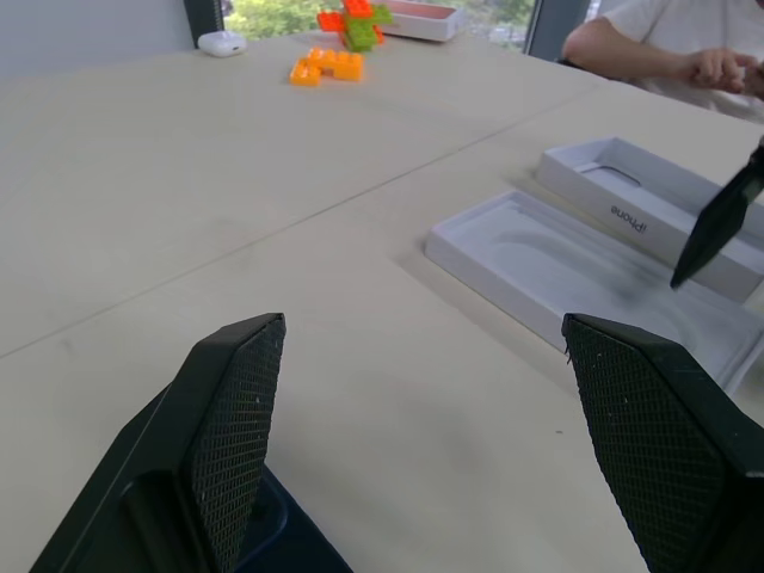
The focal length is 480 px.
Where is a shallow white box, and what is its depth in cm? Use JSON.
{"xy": [542, 265], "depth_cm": 28.7}
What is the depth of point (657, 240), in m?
0.310
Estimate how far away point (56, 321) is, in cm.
22.3
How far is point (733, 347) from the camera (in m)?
0.250
